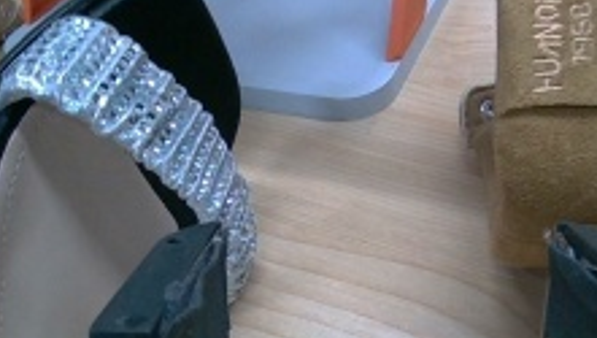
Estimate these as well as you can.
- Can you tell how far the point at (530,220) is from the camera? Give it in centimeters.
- 14.4cm
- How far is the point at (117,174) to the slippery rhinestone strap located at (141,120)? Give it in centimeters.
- 3.8cm
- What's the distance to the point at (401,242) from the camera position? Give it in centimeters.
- 21.1cm
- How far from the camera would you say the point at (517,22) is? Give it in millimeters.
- 145mm
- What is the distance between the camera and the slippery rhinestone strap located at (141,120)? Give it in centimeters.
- 15.7cm
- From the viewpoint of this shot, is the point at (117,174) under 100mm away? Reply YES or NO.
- NO
